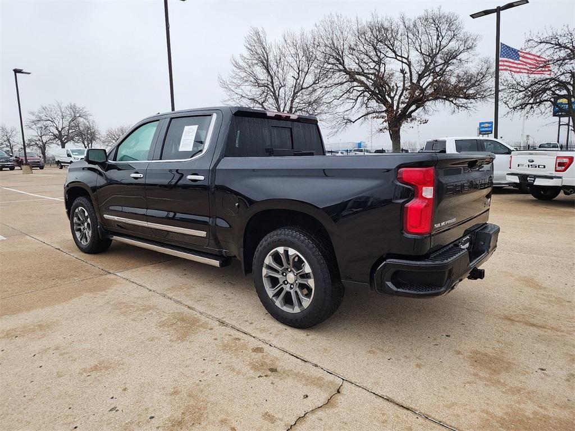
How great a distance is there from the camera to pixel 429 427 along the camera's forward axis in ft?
6.90

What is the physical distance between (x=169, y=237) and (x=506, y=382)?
3212 mm

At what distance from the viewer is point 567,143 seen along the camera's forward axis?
77.4 ft

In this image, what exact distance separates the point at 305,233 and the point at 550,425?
1845 millimetres

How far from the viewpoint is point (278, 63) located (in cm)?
3169

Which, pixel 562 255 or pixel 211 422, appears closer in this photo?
pixel 211 422

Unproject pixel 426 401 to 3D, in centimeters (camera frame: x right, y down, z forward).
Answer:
(80, 107, 231)

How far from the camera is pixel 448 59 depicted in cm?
2827

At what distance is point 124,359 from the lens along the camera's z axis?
2.77 m

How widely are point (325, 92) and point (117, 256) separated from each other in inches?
1072

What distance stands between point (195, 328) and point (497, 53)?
18.3m

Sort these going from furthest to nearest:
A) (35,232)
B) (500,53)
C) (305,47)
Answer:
(305,47) > (500,53) > (35,232)

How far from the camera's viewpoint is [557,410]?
7.32 ft

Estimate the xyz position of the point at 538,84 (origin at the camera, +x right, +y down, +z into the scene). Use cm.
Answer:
(1230, -643, 1969)

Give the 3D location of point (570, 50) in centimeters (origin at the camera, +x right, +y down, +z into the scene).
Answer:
(1319, -770, 1869)

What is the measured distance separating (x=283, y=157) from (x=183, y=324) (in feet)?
5.22

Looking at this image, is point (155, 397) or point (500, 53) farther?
point (500, 53)

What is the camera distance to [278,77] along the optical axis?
3222 cm

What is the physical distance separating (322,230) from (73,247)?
4.53m

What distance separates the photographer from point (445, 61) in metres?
28.4

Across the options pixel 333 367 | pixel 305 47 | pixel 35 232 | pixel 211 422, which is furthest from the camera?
pixel 305 47

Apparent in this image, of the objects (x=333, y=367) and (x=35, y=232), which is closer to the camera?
(x=333, y=367)

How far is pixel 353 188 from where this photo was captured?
2.76m
